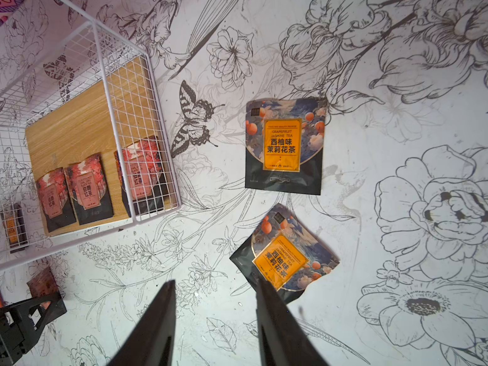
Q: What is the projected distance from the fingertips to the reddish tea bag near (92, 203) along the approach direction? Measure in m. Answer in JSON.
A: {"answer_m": 0.207}
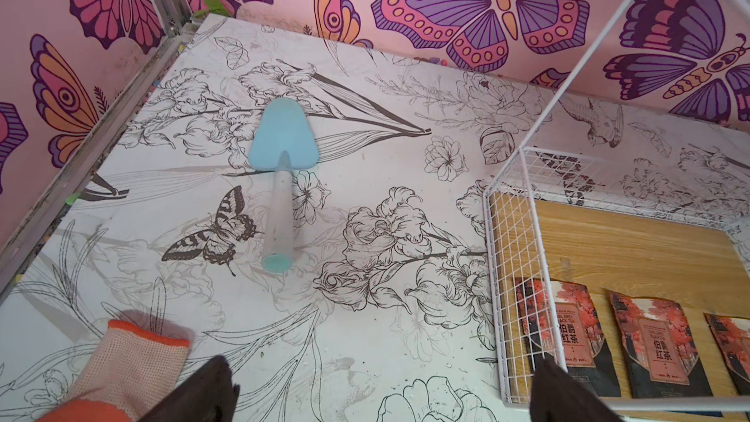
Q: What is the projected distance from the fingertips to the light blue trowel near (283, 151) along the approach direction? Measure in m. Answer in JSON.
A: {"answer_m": 0.257}
